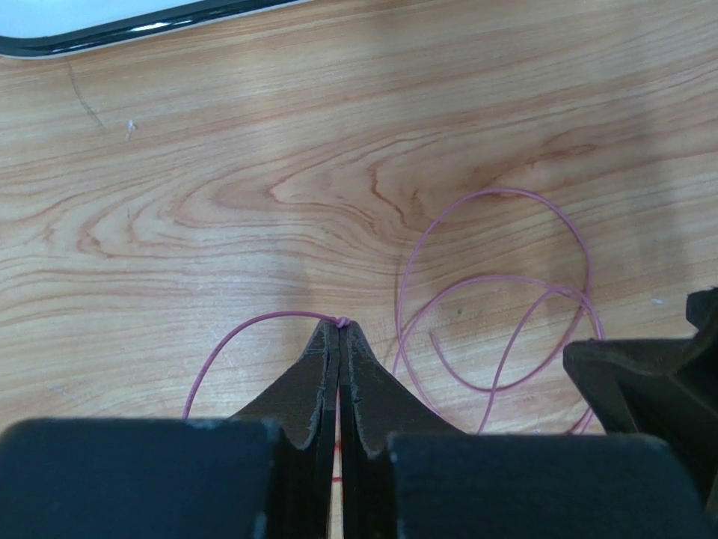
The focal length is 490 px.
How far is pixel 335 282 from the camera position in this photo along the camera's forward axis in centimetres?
19.5

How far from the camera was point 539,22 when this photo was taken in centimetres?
18.5

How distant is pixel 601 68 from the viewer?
7.46 inches

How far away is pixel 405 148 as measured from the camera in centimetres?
18.8

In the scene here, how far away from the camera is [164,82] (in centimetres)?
17.8

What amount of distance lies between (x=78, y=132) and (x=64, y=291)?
0.06 metres

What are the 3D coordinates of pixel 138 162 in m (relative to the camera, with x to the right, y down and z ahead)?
(-0.084, -0.041, 0.181)

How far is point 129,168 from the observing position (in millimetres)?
181

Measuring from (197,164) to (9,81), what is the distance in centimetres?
7.4

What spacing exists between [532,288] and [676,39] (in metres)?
0.11

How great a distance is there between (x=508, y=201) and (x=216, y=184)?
115mm

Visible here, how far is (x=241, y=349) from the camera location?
0.20 meters

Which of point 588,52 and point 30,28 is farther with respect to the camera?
point 588,52

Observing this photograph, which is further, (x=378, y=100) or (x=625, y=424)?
(x=378, y=100)

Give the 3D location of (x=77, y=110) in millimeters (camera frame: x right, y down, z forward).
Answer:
(-105, -59, 177)

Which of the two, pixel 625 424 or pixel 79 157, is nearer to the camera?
pixel 625 424

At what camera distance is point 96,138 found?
17.9 cm
